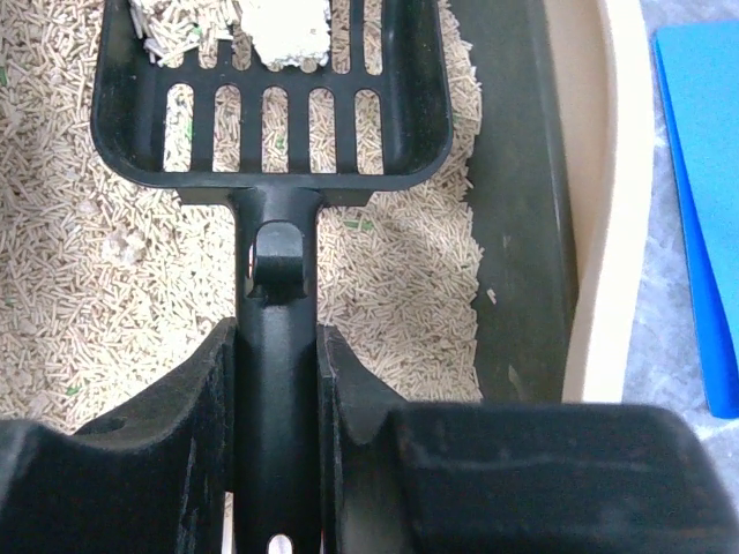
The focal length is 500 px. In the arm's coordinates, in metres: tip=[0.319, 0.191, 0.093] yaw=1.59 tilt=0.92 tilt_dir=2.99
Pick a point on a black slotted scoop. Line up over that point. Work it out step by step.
Black slotted scoop: at (276, 201)
Going straight down, the gripper lands at: (285, 337)
Gap right in the picture ≈ -0.004 m
Gap up in the picture ≈ 0.038 m
Picture right, in the arm's axes = (cos(yaw), sin(yaw)) = (cos(1.59), sin(1.59)) = (-0.019, 1.000)
Picture up, in the arm's axes = (-sin(yaw), cos(yaw)) = (-1.000, -0.019)
Move = gap right × picture right + gap up × picture up = -0.004 × (-0.019, 1.000) + 0.038 × (-1.000, -0.019) = (-0.038, -0.005) m
New position = tip + move = (0.319, 0.191) + (-0.038, -0.005) = (0.281, 0.186) m
Distance to move = √((-0.038)² + (-0.005)²) = 0.038 m
Lined up to begin with (within 0.02 m)? 0.038 ≥ 0.02, so no
